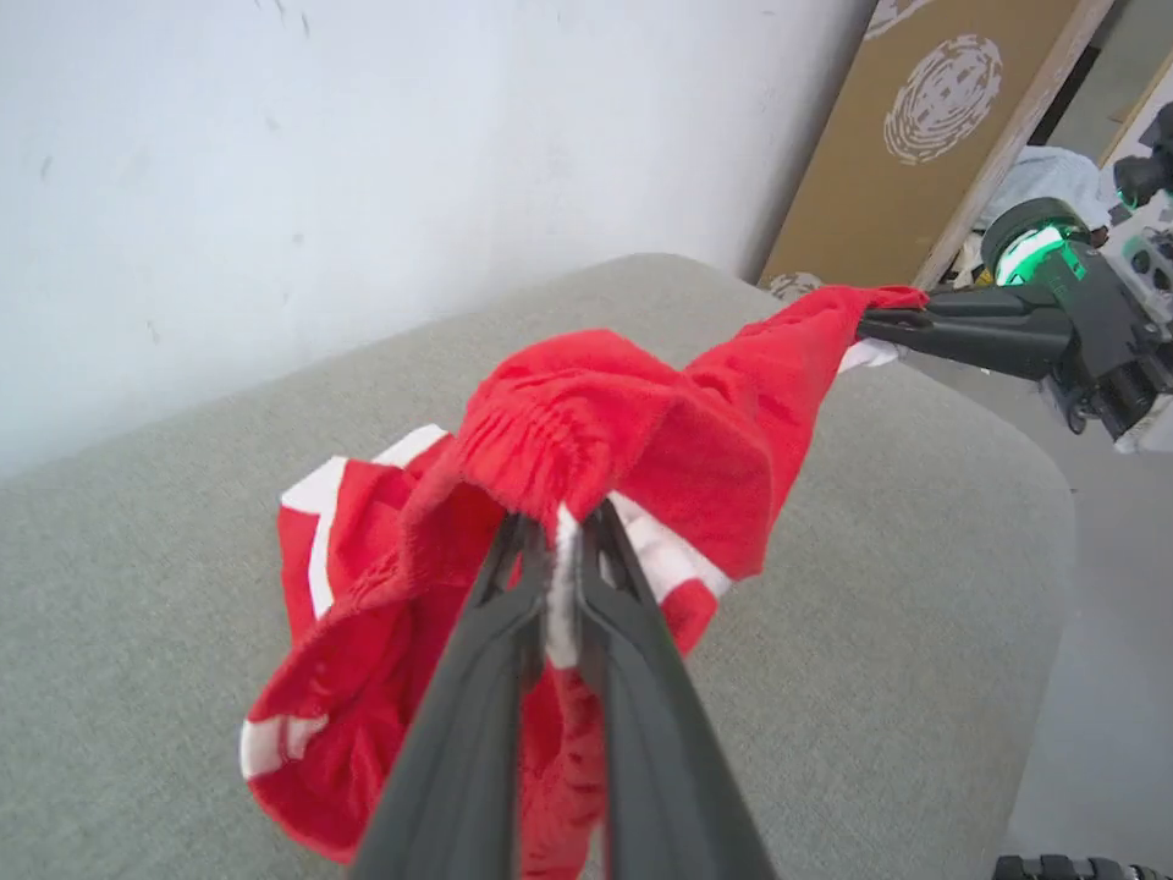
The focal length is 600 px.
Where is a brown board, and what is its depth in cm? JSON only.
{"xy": [929, 124], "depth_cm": 86.5}
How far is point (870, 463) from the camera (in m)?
0.422
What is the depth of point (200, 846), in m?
0.205
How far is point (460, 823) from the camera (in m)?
0.052
